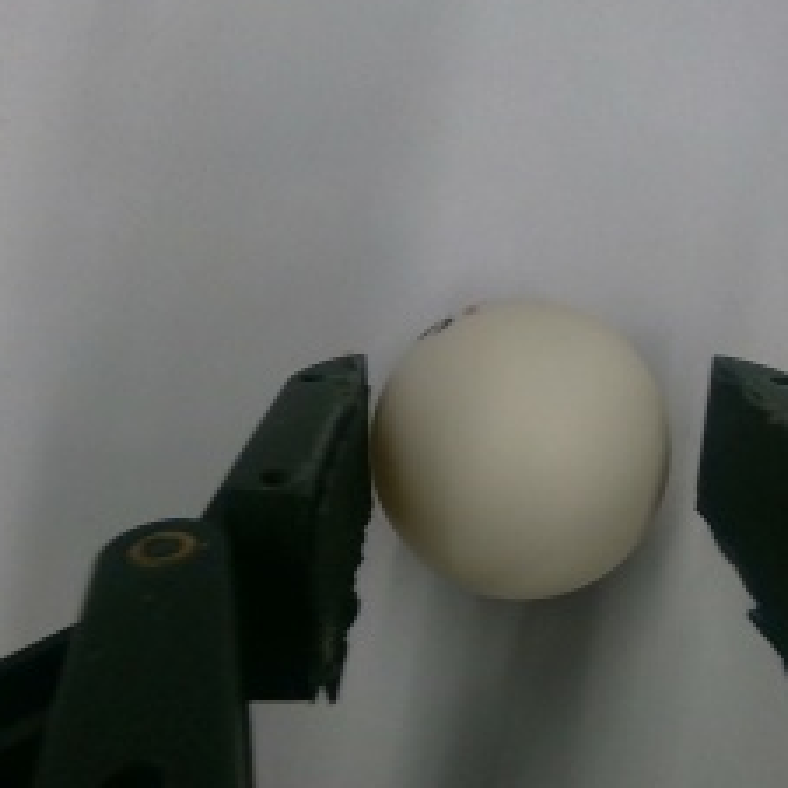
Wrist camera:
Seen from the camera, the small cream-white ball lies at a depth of 3.0 in.
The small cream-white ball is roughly 1.3 in across.
